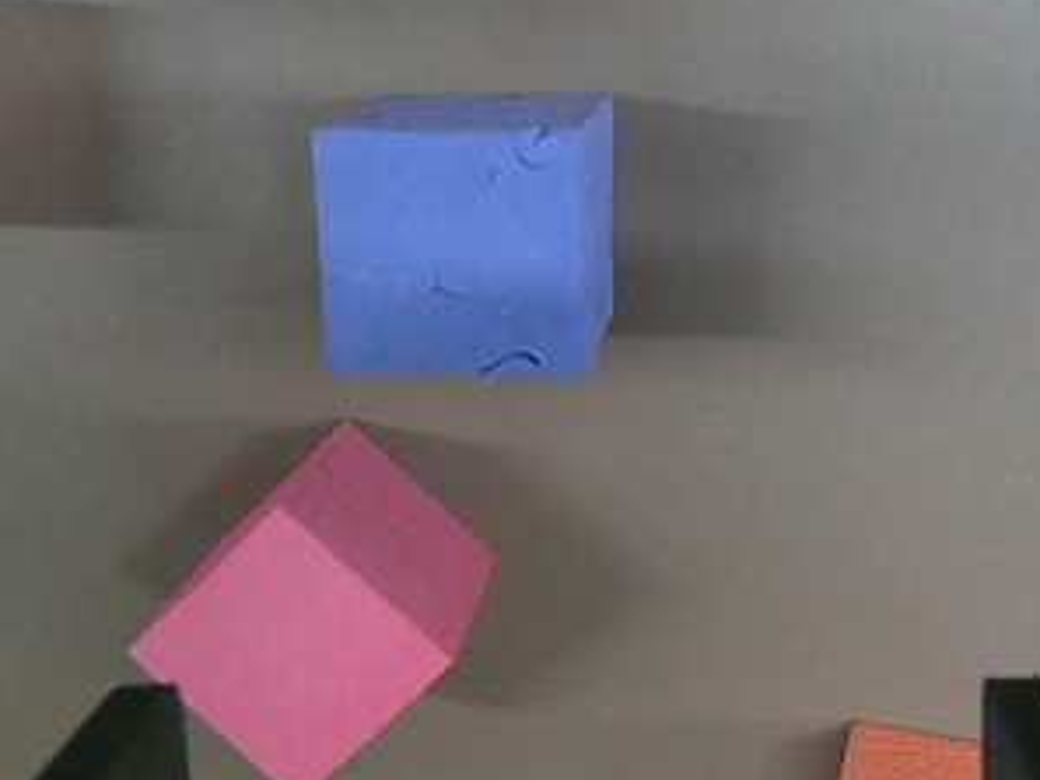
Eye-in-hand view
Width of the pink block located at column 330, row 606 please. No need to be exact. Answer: about 8 cm
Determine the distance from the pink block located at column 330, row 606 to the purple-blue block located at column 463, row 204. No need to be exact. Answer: about 11 cm
